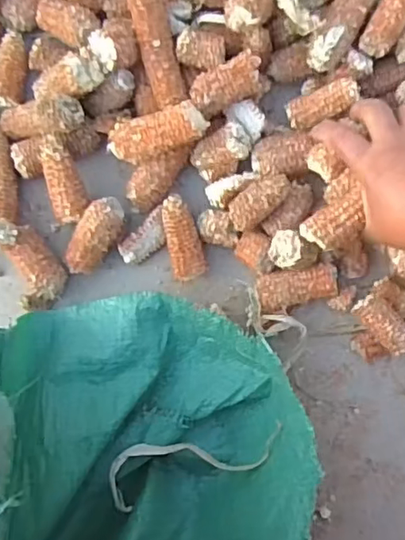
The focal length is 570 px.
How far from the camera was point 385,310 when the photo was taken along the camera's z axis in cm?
46.6

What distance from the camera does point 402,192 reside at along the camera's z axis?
15.61 inches

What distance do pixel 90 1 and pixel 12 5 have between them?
0.071m

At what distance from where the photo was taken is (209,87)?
18.33 inches

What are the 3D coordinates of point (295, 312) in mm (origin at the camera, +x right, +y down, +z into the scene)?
(82, 38, 503)

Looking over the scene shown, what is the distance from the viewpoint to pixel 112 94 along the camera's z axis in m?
0.495

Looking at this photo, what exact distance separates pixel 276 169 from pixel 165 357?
0.188 m

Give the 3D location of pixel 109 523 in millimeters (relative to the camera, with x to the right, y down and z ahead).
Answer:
(-83, 227, 507)

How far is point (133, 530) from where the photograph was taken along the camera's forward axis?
0.449m

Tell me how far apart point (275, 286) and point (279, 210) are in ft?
0.216

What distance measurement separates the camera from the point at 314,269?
481mm

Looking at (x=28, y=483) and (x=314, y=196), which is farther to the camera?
(x=314, y=196)

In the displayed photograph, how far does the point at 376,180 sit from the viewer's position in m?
0.411

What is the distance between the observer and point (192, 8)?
0.497 metres

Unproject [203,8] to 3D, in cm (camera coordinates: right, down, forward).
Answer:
(0.1, -22.3, 49.4)

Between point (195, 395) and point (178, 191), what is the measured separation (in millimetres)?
182

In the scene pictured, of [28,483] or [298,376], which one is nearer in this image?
[28,483]

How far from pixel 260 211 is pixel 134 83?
162mm

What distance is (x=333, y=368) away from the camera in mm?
498

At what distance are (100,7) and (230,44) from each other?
126 millimetres
